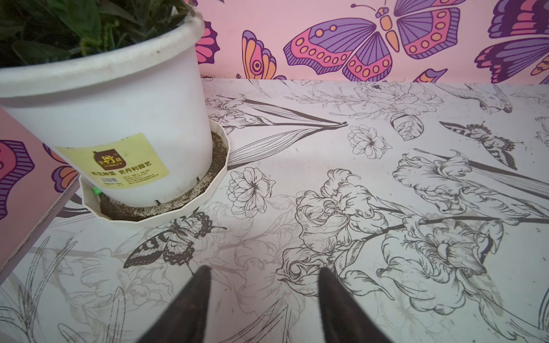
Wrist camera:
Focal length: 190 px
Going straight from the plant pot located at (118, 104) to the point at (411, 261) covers 25.4 cm.
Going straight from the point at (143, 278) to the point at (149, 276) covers 0.5 cm.
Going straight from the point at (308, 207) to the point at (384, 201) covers 8.4 cm.
